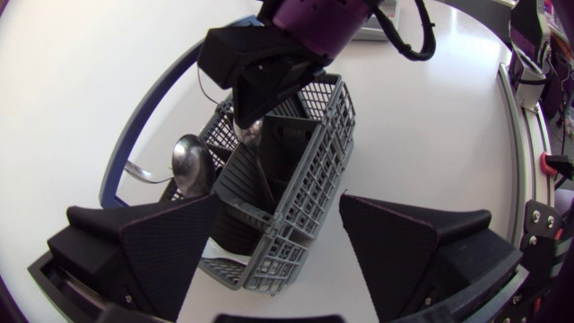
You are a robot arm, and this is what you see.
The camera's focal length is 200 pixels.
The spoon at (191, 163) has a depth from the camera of 130 mm.
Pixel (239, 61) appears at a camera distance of 73 mm.
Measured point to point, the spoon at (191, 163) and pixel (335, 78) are 164 mm apart.
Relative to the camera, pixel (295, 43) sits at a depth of 106 mm.
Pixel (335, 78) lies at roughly 203 mm from the camera.
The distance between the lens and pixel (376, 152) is 257 mm.
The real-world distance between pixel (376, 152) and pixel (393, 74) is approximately 180 mm.
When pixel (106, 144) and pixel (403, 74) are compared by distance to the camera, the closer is pixel (403, 74).
